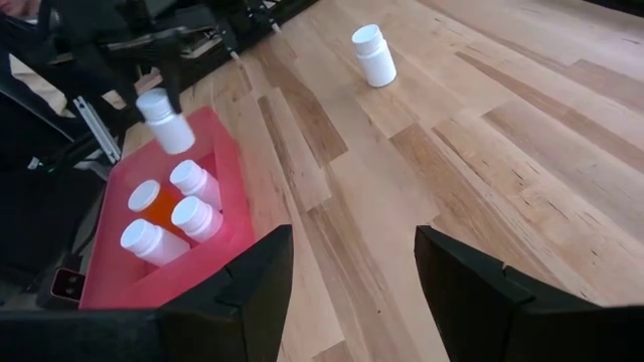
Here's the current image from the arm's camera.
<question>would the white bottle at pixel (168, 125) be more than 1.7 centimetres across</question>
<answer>yes</answer>
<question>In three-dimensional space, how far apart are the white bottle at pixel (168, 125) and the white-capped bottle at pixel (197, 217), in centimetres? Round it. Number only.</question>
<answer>12</answer>
